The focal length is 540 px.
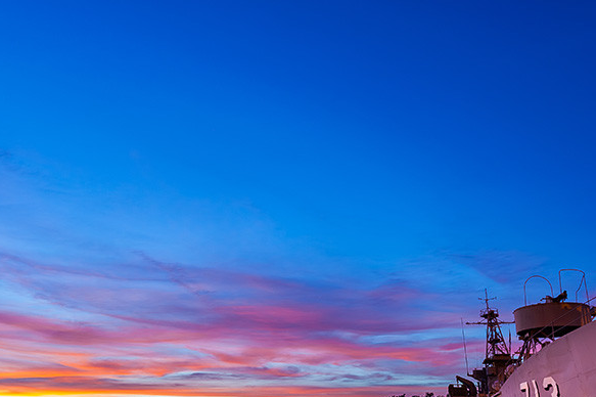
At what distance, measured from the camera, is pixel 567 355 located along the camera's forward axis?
14566 mm

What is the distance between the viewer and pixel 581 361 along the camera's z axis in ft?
45.8

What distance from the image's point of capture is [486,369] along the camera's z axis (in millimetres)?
40169

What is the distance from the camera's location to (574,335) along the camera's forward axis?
14461mm

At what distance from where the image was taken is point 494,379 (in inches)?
1320
